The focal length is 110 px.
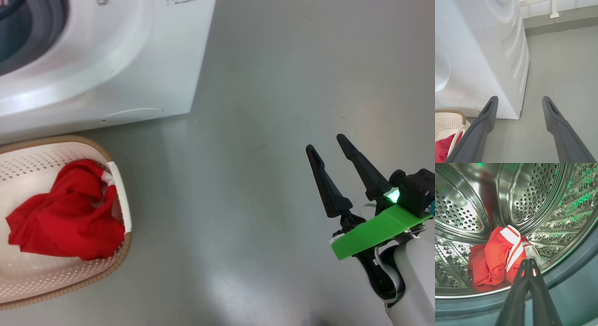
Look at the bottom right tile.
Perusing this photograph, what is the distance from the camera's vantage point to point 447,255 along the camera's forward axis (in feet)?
1.16

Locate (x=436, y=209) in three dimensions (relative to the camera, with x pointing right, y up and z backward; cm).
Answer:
(-25.1, 10.9, -37.3)

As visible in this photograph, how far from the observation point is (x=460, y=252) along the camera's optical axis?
14.89 inches

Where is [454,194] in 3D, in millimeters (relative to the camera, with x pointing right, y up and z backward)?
(-183, 148, -344)

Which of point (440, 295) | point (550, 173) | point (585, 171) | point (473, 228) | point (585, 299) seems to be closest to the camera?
point (585, 299)

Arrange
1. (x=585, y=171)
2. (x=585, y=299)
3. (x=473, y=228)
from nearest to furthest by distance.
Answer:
1. (x=585, y=299)
2. (x=585, y=171)
3. (x=473, y=228)

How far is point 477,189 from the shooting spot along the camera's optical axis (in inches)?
12.84

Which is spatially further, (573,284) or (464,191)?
(464,191)

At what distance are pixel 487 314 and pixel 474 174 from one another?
12.49 inches

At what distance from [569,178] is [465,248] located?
397 millimetres

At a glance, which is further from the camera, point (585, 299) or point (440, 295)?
point (440, 295)

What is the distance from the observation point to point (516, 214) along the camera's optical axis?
39.6 cm

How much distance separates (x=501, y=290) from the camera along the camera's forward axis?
0.18 meters

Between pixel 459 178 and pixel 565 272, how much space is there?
1.140 ft

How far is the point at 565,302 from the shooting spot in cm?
11.9

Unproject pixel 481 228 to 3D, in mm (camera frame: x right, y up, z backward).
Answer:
(-127, 58, -428)

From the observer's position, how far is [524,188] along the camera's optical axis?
0.34 meters

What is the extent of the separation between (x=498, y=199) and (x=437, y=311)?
299 mm

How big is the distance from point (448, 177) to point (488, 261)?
0.946ft

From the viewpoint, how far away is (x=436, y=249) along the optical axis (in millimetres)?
350

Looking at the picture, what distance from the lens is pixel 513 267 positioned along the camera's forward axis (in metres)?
0.15

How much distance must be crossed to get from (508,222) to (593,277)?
0.34 meters

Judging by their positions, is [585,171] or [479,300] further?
[585,171]
